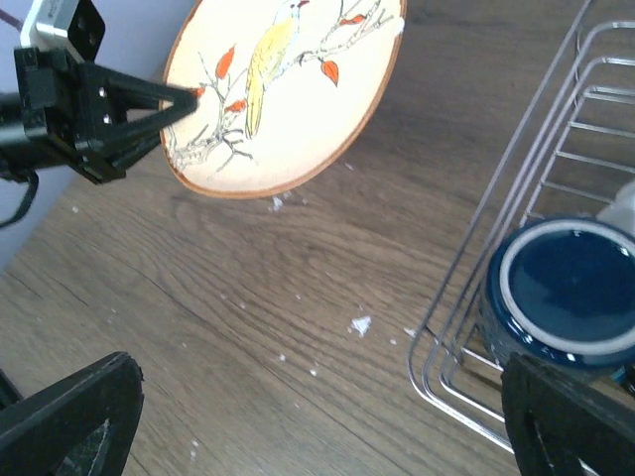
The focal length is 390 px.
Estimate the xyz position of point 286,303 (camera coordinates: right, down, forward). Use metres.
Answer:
(-0.028, 0.063, 0.371)

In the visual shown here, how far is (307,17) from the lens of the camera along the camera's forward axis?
258mm

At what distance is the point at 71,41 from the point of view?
0.284 metres

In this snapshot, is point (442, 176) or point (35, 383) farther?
point (35, 383)

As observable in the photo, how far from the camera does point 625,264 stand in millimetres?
190

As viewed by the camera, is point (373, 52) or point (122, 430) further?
point (373, 52)

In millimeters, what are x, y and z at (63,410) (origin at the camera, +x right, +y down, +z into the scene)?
(-44, 30, 67)

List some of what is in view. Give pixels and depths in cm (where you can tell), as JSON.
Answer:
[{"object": "rack", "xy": [517, 170]}, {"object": "dark blue mug", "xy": [570, 288], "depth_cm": 19.5}]

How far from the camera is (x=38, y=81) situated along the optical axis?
9.66 inches

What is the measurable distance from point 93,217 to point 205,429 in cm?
33.4

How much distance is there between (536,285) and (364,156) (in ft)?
0.804

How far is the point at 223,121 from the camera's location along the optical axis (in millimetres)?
282

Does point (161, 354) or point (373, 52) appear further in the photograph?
point (161, 354)

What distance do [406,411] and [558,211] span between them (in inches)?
8.08

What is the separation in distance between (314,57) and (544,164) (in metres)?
0.230

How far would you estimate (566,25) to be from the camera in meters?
0.389

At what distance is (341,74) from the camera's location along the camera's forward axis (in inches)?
8.90

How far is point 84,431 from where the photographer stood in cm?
7.3
